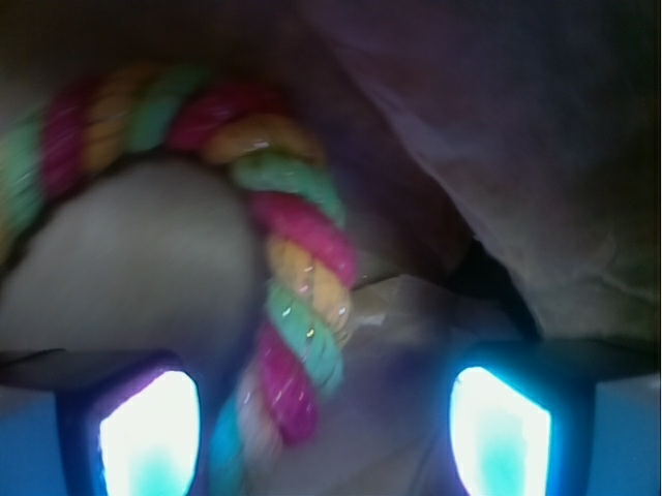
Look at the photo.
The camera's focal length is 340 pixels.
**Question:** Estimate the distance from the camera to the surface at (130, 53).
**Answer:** Approx. 7.9 centimetres.

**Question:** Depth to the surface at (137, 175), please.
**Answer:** Approx. 8.1 centimetres.

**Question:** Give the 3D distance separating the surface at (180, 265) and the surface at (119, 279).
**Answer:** Approx. 1.4 centimetres.

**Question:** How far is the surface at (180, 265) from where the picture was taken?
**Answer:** Approx. 8.4 centimetres.

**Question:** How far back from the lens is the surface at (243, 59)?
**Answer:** Approx. 8.4 centimetres.

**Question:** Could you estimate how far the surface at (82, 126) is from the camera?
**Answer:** Approx. 7.0 centimetres.

